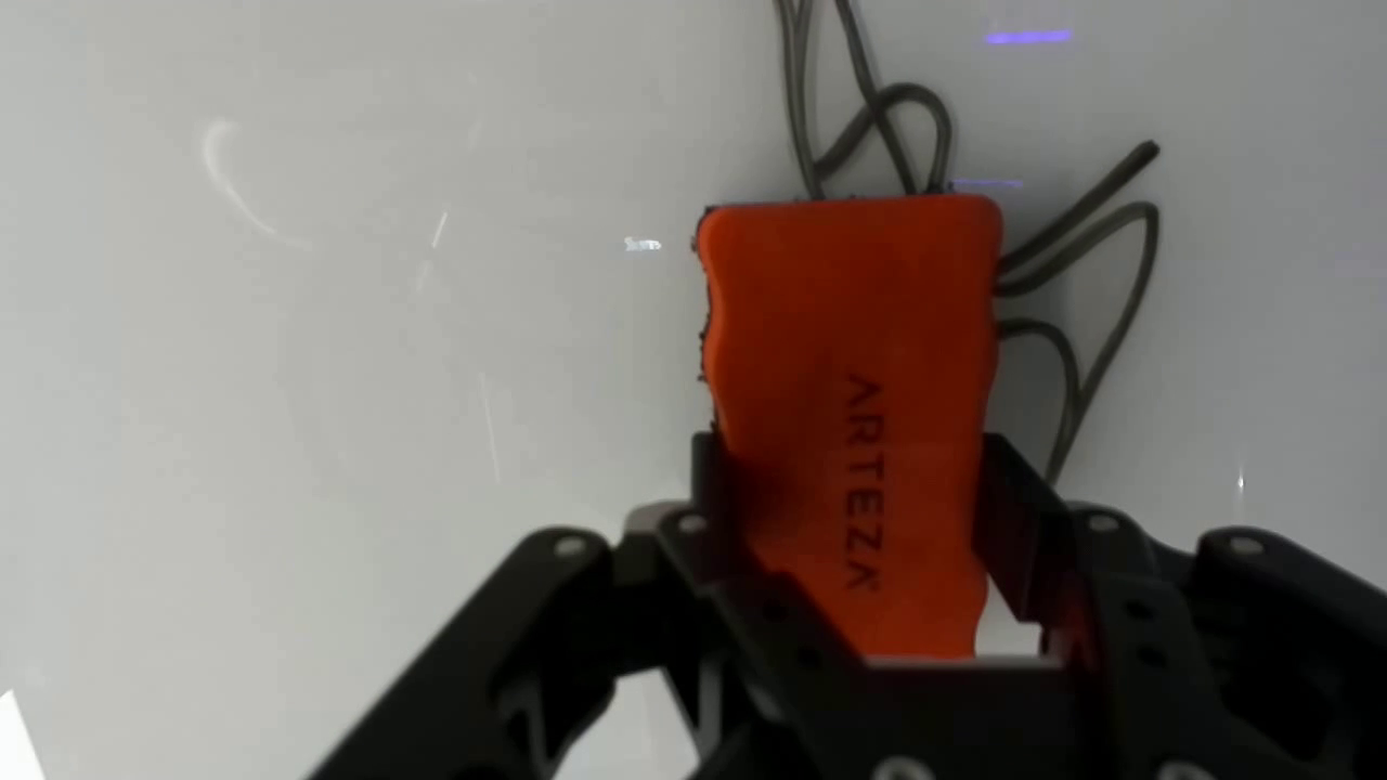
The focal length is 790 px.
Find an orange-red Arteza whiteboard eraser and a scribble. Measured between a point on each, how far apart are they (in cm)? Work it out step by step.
Orange-red Arteza whiteboard eraser: pixel (824, 402), depth ≈ 14.7 cm
Scribble: pixel (1073, 405), depth ≈ 17.8 cm
Difference across the image ≈ 6.0 cm
Depth difference = 17.8 − 14.7 = 3.1 cm
Straight-line distance = √(difference across the image² + depth difference²) = √(6.0² + 3.1²) = 6.8 cm
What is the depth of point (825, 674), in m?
0.085
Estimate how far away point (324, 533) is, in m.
0.195
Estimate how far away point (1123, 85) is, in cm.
15.9
